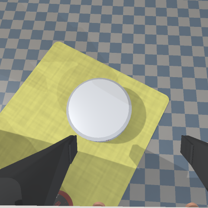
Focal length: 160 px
Q1. Tell me which of pixel (59, 2) and pixel (153, 180) is more distant from the lens.
A1. Pixel (59, 2) sits farther back.

Q2. What distance is the can at (99, 109) from the camera at?
A2. 20.2 cm from the camera.

Q3. From where this photo was taken, how far away is pixel (56, 121)?
A3. 23.8 cm or so.

Q4. the depth at pixel (24, 27)?
A4. I'd estimate 29.1 cm.

Q5. Let me know how far beyond pixel (39, 68) pixel (5, 5) sits along the viewing direction.
A5. I'd say 4.4 cm.

Q6. How far is it from the can at (99, 109) over to pixel (24, 27)?
A6. I get 21.4 cm.

Q7. Can you tell how far pixel (91, 96) is from the camera?
A7. Around 20.8 cm.

